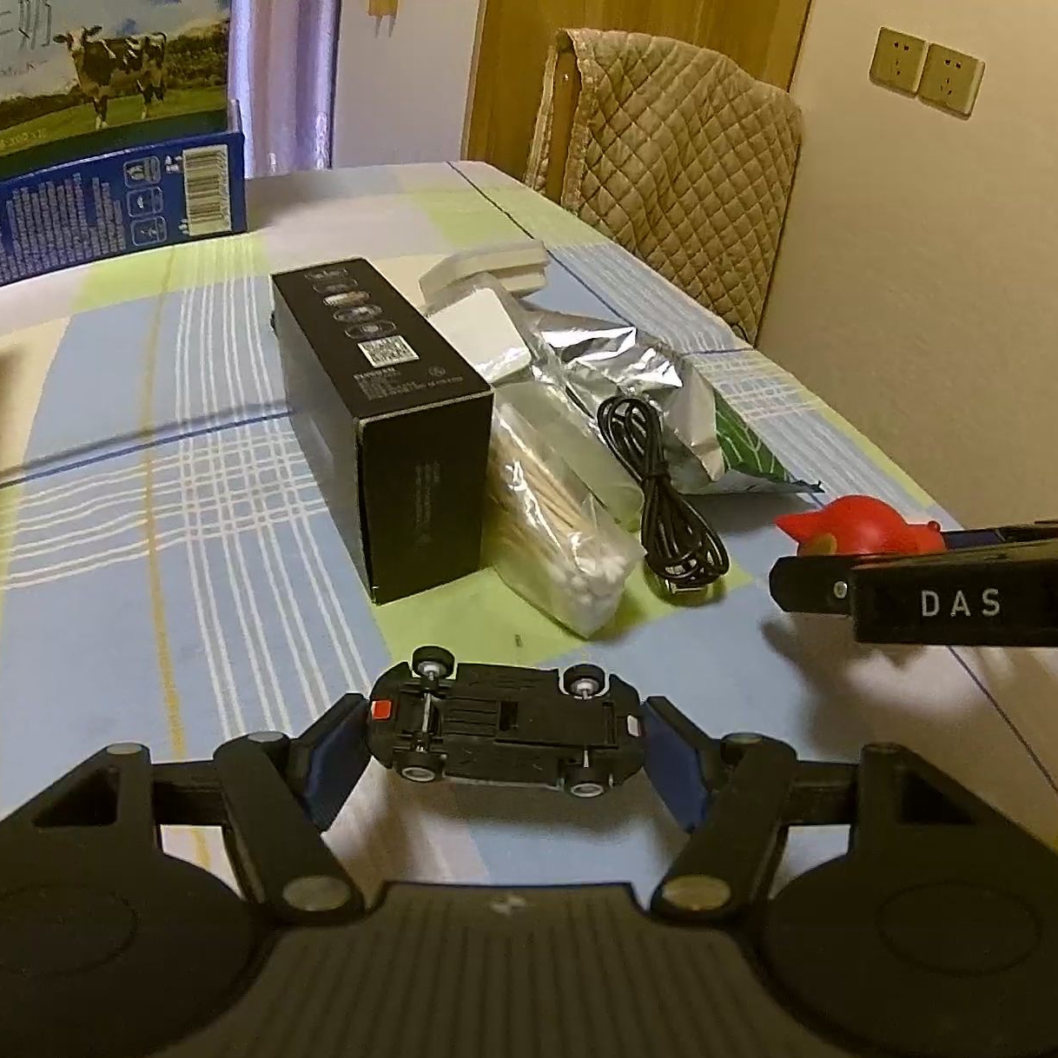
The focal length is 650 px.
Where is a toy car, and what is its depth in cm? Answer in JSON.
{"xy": [484, 723], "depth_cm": 14.4}
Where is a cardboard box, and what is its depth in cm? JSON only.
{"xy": [180, 189], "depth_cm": 40.8}
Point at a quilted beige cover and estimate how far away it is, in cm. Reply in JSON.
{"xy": [682, 150], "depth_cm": 70.2}
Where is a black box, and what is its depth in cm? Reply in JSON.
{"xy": [387, 409], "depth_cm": 17.8}
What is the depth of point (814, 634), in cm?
24.1
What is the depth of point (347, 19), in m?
0.959
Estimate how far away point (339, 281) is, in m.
0.240
